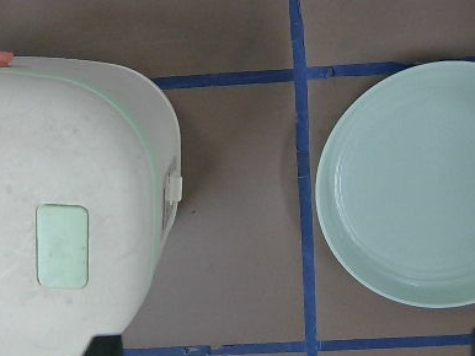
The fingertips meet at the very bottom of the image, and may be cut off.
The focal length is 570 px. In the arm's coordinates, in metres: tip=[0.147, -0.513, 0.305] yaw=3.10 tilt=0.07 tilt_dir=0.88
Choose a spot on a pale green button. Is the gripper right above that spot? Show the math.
Pale green button: at (60, 224)
Going straight down, the gripper lands at: (282, 153)
Gap right in the image ≈ -0.113 m
Gap up in the image ≈ -0.002 m
Image right, in the arm's axes = (cos(yaw), sin(yaw)) = (cos(3.10), sin(3.10)) = (-0.999, 0.042)
Image up, in the arm's axes = (-sin(yaw), cos(yaw)) = (-0.042, -0.999)
Move = gap right * image right + gap up * image up = -0.113 * (-0.999, 0.042) + (-0.002) * (-0.042, -0.999) = (0.113, -0.003) m
New position = tip + move = (0.147, -0.513) + (0.113, -0.003) = (0.260, -0.516) m
Length of the move = sqrt(0.113^2 + (-0.003)^2) = 0.113 m
Lined up (within 0.02 m)? 0.113 >= 0.02, so no
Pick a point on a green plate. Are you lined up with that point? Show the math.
Green plate: at (447, 173)
Going straight down, the gripper lands at: (282, 153)
Gap right in the image ≈ 0.133 m
Gap up in the image ≈ -0.018 m
Image right, in the arm's axes = (cos(yaw), sin(yaw)) = (cos(3.10), sin(3.10)) = (-0.999, 0.042)
Image up, in the arm's axes = (-sin(yaw), cos(yaw)) = (-0.042, -0.999)
Move = gap right * image right + gap up * image up = 0.133 * (-0.999, 0.042) + (-0.018) * (-0.042, -0.999) = (-0.132, 0.024) m
New position = tip + move = (0.147, -0.513) + (-0.132, 0.024) = (0.015, -0.489) m
Length of the move = sqrt((-0.132)^2 + 0.024^2) = 0.134 m
Lined up (within 0.02 m)? 0.134 >= 0.02, so no
